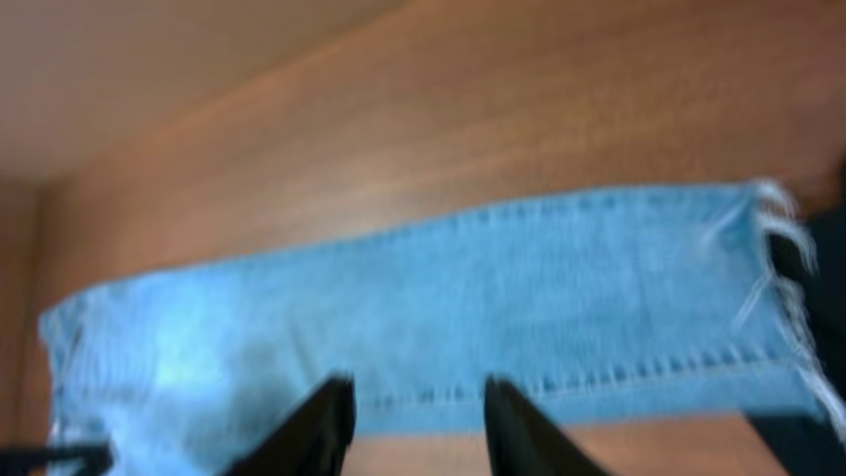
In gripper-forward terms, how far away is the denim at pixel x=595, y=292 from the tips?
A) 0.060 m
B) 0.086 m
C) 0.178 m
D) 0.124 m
C
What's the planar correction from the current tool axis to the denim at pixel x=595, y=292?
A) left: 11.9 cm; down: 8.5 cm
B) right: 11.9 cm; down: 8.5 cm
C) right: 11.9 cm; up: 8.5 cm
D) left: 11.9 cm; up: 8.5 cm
B
